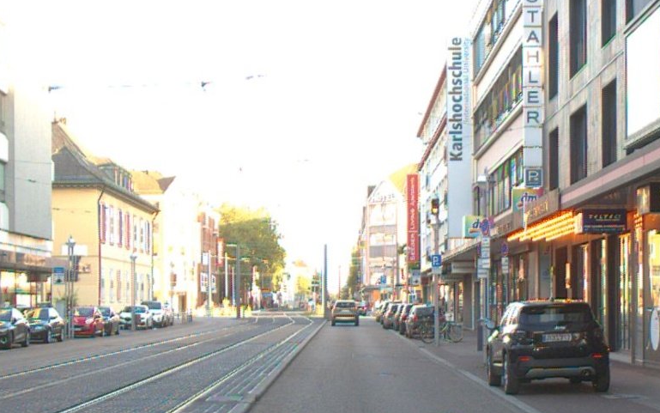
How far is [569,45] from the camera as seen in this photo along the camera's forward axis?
133ft

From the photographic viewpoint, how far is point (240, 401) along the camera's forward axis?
20.0 metres

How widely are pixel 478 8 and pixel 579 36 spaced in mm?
31007

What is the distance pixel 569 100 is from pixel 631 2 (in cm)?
809

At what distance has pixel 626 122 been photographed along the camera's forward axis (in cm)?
2919

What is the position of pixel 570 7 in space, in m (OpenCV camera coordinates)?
(6.97, -5.48, 40.40)

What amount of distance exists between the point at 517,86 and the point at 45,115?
104 ft

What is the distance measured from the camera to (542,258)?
48.6m

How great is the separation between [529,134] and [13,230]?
31739 millimetres

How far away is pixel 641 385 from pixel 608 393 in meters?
1.66

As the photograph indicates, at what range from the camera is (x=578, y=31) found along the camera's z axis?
40.4 m

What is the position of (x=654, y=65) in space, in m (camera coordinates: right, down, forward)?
(6.87, -2.84, 29.39)

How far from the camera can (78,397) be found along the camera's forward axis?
69.5 feet

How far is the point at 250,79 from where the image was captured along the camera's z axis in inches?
1111

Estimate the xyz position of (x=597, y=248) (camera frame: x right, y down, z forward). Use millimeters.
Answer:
(7378, 1093, 38011)

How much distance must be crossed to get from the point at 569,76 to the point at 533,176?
6434mm

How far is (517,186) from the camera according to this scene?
53926 millimetres

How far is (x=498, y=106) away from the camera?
60617 mm
